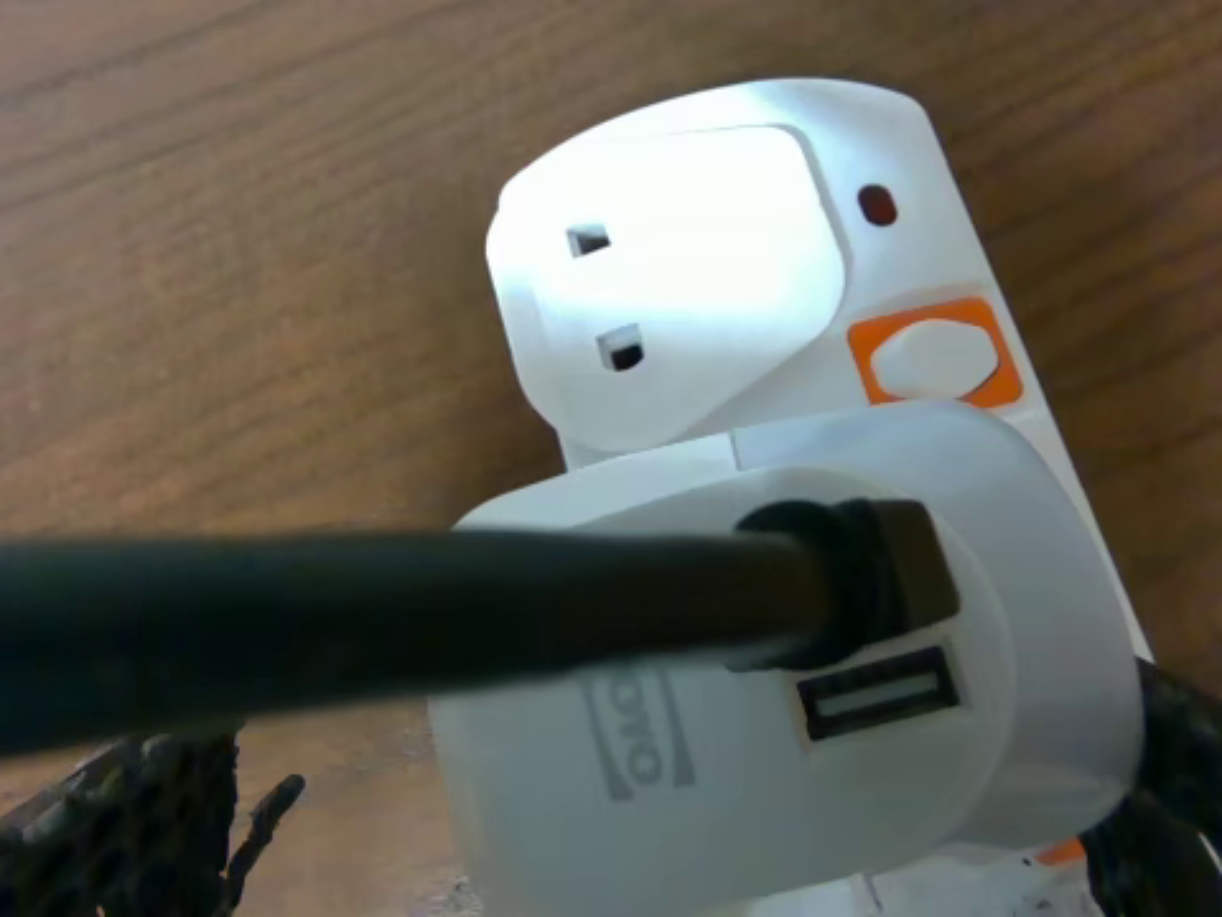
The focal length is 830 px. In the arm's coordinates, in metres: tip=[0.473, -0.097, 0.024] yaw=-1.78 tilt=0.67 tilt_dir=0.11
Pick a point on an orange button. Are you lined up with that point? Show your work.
Orange button: pixel (892, 322)
Going straight down, the gripper lands at: (596, 758)
Error right in the image ≈ 0.036 m
Error up in the image ≈ 0.055 m
Image right, in the arm's axes = (cos(yaw), sin(yaw)) = (cos(-1.78), sin(-1.78)) = (-0.208, -0.978)
Image up, in the arm's axes = (-sin(yaw), cos(yaw)) = (0.978, -0.208)
Move = error right × image right + error up × image up = 0.036 × (-0.208, -0.978) + 0.055 × (0.978, -0.208) = (0.046, -0.047) m
Target = tip + move = (0.473, -0.097) + (0.046, -0.047) = (0.519, -0.144) m
Distance to move = √(0.046² + (-0.047)²) = 0.066 m
Lined up (within 0.02 m)? 0.066 ≥ 0.02, so no
